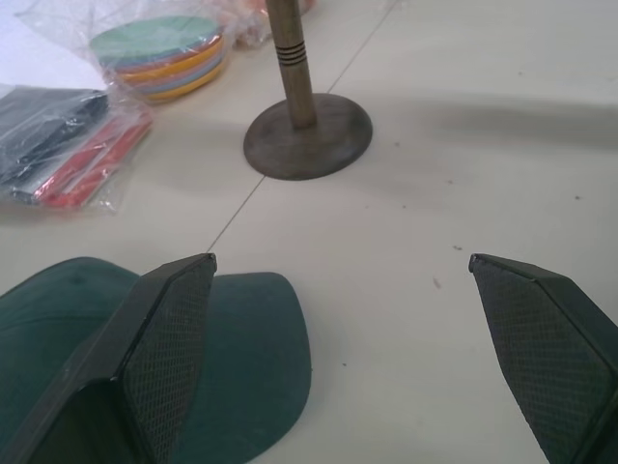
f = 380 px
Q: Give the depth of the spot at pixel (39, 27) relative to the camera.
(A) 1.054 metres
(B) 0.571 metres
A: (B) 0.571 metres
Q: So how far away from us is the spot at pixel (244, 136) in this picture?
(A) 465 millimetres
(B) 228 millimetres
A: (A) 465 millimetres
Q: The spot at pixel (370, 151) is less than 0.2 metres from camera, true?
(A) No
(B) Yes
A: (A) No
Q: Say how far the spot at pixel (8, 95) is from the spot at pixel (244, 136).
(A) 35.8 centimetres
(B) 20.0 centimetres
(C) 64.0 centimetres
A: (A) 35.8 centimetres
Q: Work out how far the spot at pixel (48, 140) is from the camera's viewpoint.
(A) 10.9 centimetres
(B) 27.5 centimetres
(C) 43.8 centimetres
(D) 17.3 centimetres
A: (C) 43.8 centimetres
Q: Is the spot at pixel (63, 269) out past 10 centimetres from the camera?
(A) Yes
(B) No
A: (A) Yes
